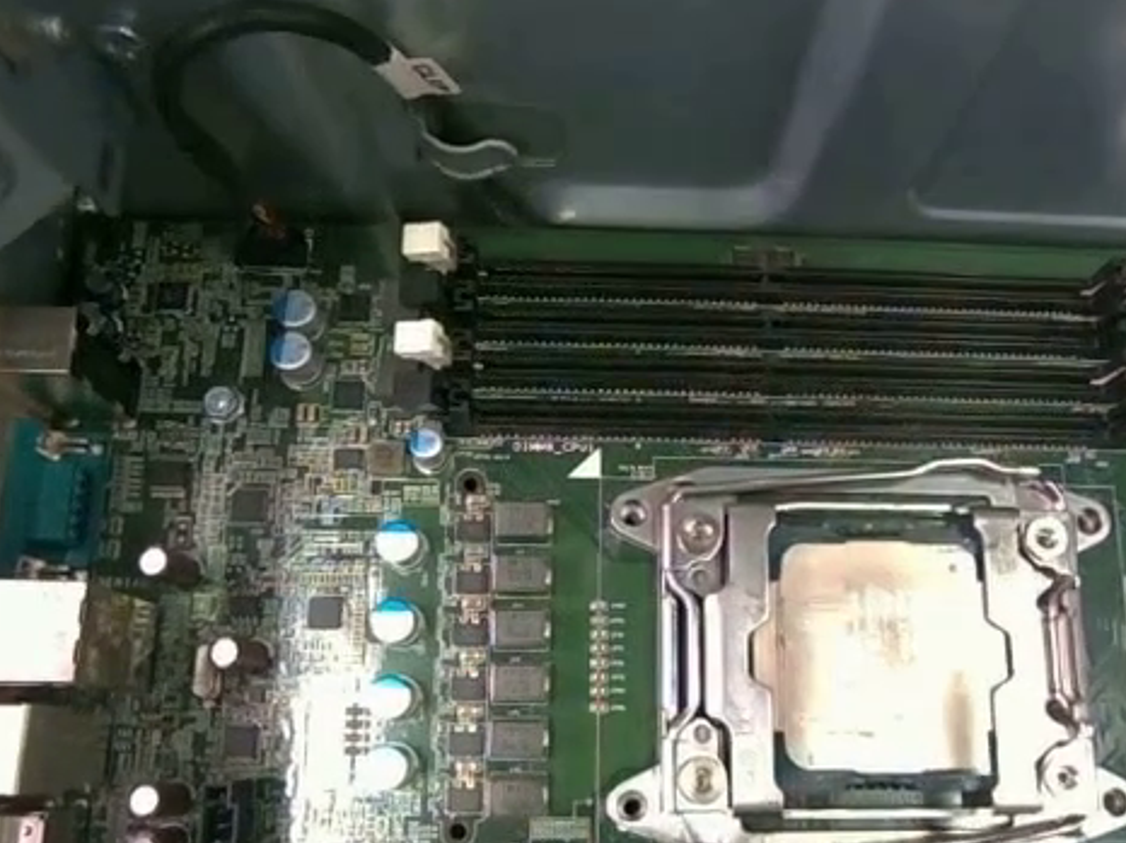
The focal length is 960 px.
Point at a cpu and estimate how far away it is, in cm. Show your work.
Pixel: (885, 660)
Edges: (755, 657), (1006, 657)
Span in pixels = 1006 - 755 = 251 px
Real span ≈ 5.0 cm
Distance from the camera = focal length · real span / span in pixels = 960 · 5.0 / 251 = 19.1 cm
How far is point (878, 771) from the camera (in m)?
0.179
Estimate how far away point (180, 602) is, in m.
0.185
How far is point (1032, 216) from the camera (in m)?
0.205
